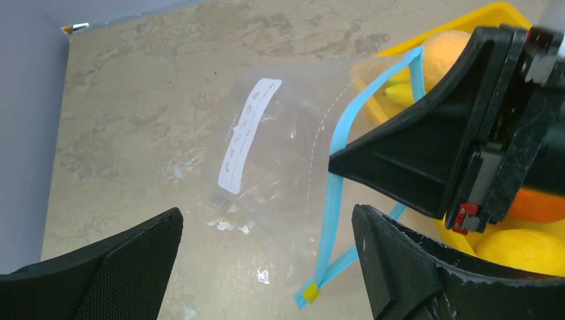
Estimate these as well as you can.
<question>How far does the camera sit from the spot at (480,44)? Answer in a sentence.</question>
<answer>The z-distance from the camera to the spot at (480,44) is 124mm.</answer>
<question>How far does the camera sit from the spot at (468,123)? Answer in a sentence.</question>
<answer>The z-distance from the camera to the spot at (468,123) is 138mm.</answer>
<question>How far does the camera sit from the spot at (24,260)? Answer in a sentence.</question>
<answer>The z-distance from the camera to the spot at (24,260) is 425mm.</answer>
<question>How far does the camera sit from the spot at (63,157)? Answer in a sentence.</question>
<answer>The z-distance from the camera to the spot at (63,157) is 486mm.</answer>
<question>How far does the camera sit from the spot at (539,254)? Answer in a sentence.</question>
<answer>The z-distance from the camera to the spot at (539,254) is 291mm.</answer>
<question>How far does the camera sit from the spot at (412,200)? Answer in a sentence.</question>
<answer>The z-distance from the camera to the spot at (412,200) is 174mm.</answer>
